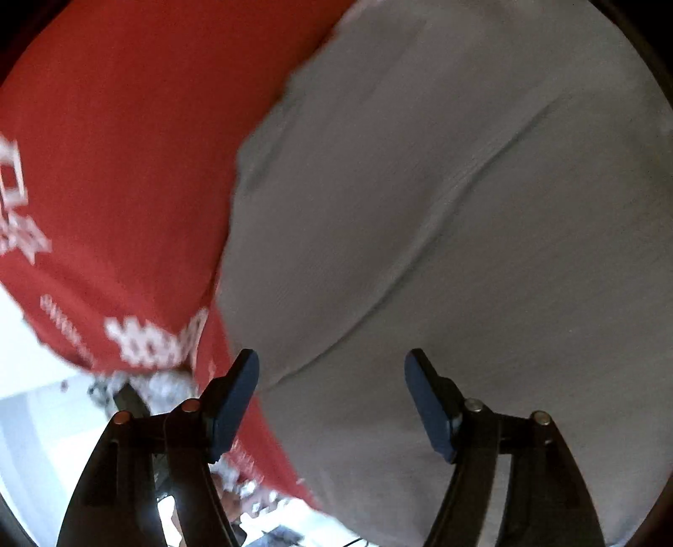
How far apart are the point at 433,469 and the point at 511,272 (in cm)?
14.0

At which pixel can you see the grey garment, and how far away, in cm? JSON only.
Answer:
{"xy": [462, 232], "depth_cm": 11.4}

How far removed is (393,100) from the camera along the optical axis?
130mm

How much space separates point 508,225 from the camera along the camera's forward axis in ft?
0.315

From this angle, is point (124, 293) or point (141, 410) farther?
point (124, 293)

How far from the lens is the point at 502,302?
103mm

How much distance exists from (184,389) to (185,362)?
0.114 metres

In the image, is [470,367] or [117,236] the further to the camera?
[117,236]

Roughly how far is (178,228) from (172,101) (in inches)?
6.96

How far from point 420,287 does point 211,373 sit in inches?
23.66

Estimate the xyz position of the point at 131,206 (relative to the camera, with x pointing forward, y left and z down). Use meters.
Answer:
(0.217, 0.223, -0.089)

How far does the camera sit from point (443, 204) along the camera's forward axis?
0.120 meters

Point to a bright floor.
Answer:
[37, 412]

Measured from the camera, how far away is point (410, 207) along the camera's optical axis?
13.5cm

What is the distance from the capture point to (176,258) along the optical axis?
33.8cm

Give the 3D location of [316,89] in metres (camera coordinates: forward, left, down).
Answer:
(0.182, 0.013, -0.173)

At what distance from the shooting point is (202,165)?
0.232 meters

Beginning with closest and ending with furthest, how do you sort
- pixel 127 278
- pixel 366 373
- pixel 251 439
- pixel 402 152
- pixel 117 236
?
1. pixel 402 152
2. pixel 366 373
3. pixel 117 236
4. pixel 127 278
5. pixel 251 439

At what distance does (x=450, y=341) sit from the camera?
12.6 cm
